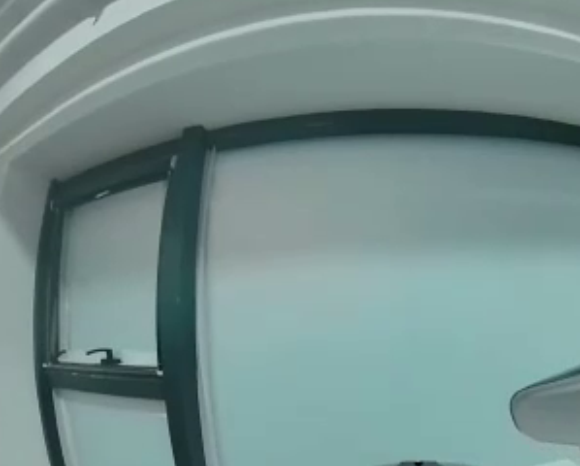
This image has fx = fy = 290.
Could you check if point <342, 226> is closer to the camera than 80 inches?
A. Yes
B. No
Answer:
A
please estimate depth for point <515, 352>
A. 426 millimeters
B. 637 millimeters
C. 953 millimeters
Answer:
B
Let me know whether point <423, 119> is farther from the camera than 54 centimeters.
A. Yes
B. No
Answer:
A
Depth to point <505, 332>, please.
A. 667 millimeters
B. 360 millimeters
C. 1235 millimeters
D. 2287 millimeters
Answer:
A
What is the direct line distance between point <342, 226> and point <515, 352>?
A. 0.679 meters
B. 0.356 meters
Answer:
A
